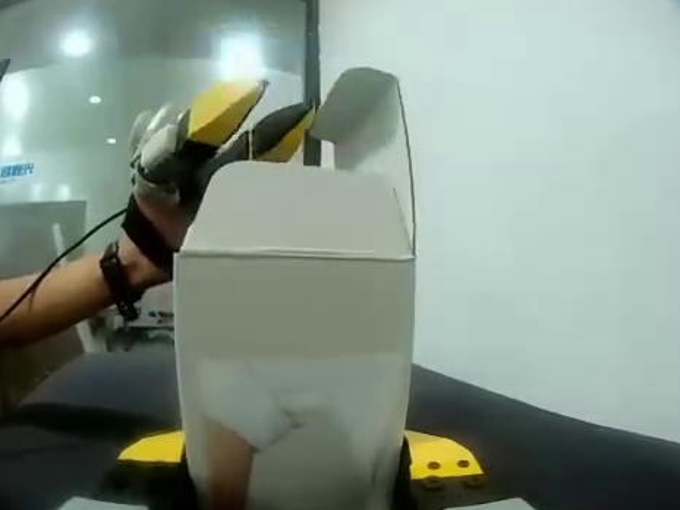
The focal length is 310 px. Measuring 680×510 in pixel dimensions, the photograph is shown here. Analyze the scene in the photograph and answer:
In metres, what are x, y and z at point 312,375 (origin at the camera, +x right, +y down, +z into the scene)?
(-0.006, 0.030, 0.072)

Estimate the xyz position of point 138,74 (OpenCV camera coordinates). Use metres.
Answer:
(-0.674, -0.679, 0.785)

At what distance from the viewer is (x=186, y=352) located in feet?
0.212

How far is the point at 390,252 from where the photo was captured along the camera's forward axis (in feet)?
0.264

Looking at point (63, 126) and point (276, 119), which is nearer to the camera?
point (276, 119)

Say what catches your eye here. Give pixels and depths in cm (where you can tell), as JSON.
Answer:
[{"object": "upright white box", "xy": [296, 308], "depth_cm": 7.2}, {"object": "black table", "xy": [553, 455]}]

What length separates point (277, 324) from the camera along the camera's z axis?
2.78 inches

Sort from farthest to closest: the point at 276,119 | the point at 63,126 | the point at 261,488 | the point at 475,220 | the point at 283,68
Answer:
the point at 283,68 > the point at 63,126 > the point at 475,220 > the point at 276,119 > the point at 261,488

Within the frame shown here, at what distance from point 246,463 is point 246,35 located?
1.372 metres

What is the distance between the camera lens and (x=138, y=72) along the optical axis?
2.573 ft

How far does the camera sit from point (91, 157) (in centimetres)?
71.3

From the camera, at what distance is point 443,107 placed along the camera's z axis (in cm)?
55.9

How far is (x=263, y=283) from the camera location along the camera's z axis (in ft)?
0.231

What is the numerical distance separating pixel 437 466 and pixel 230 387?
0.066 meters

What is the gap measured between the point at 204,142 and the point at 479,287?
1.559 ft

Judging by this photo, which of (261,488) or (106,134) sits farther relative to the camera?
(106,134)

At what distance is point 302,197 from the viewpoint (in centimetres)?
8.0

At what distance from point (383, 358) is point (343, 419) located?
0.019 metres
